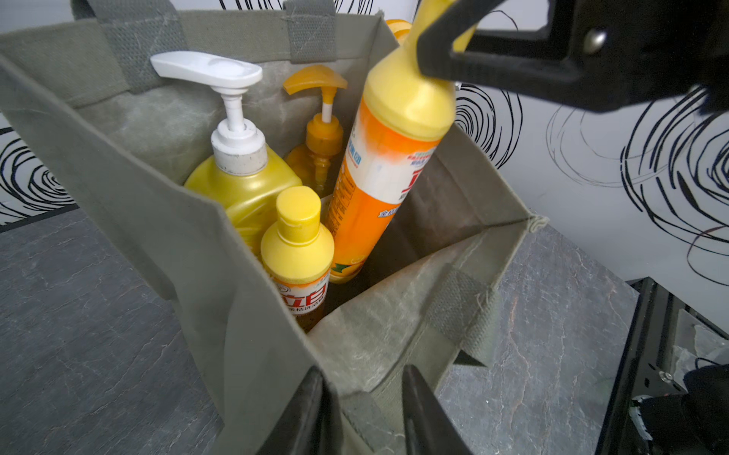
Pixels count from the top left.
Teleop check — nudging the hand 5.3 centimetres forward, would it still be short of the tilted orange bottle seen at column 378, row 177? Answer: Yes
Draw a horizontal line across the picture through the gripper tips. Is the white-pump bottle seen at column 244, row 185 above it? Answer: Yes
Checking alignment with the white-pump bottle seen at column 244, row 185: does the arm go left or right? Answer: Left
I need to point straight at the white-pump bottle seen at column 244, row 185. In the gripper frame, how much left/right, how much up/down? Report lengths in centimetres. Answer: Left 8.5 centimetres and up 3.1 centimetres
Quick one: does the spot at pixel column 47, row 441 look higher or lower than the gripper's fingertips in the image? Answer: Lower
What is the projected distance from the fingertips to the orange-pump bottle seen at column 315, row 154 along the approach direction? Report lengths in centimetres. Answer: 19.0 centimetres
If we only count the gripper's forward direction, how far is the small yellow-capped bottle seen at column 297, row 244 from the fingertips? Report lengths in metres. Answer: 0.086 metres
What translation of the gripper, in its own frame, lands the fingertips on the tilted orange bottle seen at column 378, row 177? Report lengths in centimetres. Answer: Right 1.0 centimetres, up 4.3 centimetres and forward 9.3 centimetres
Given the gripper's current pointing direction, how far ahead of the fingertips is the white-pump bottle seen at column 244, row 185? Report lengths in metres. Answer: 0.116 metres
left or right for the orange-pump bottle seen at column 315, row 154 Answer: Left
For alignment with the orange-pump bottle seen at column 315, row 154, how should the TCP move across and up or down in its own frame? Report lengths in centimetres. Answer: Left 4.5 centimetres and up 3.8 centimetres
